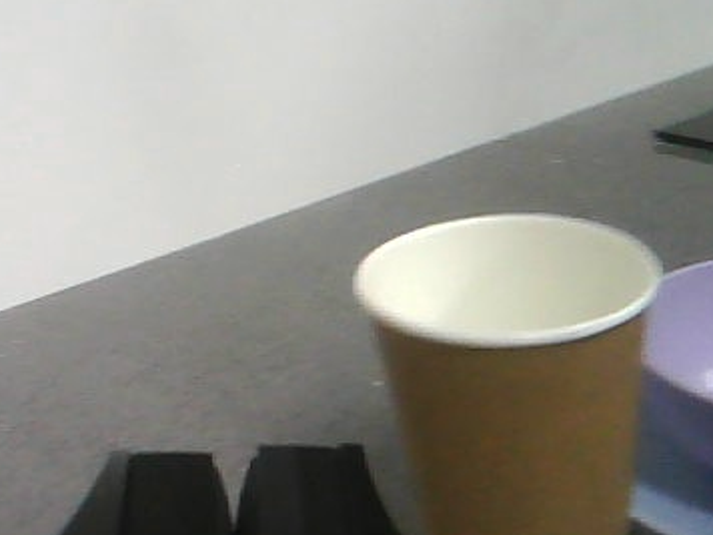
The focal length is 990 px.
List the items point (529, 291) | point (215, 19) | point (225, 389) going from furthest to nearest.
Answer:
point (215, 19) > point (225, 389) > point (529, 291)

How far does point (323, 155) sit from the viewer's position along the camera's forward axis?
76.8cm

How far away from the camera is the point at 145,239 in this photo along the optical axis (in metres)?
0.699

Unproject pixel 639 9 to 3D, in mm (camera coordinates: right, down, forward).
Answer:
(249, -229, 919)

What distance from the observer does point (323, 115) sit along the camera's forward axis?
75.7 cm

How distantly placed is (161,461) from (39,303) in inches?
22.62

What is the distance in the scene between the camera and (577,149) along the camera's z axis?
0.805 meters

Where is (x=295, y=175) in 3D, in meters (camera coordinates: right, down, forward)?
(-0.046, -0.071, 0.758)

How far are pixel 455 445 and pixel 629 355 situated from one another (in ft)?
0.187

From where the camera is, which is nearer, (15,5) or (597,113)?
(15,5)

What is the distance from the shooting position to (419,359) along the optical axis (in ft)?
0.972

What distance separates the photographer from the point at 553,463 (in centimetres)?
30.5

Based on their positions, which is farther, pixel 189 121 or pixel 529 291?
pixel 189 121

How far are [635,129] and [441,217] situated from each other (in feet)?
0.709

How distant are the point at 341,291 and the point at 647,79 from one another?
1.549 ft

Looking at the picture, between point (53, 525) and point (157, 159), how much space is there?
32.2cm

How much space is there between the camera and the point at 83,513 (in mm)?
99

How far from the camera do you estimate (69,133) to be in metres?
0.644

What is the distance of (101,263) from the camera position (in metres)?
0.685

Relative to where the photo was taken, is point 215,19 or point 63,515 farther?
point 215,19

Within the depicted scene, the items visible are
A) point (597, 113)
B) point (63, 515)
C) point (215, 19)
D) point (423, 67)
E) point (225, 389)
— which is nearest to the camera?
point (63, 515)

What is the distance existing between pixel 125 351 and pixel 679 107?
53.5cm

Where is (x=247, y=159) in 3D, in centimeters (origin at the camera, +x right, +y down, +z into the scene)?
(-8.0, -8.1, 73.0)
